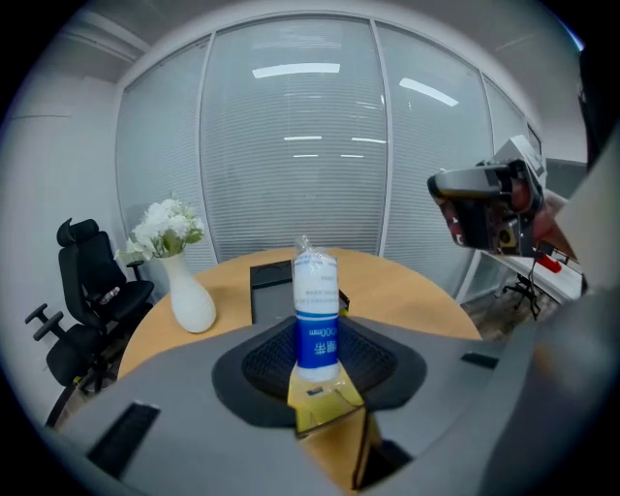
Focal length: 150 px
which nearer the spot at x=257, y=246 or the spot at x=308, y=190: the spot at x=308, y=190
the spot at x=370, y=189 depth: 76.6 cm
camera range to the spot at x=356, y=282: 50.0 cm
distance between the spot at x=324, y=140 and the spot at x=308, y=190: 28.1 cm
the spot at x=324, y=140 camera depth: 67.4 cm
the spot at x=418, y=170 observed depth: 71.1 cm
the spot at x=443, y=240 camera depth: 86.7 cm
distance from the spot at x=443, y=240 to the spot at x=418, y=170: 55.0 cm
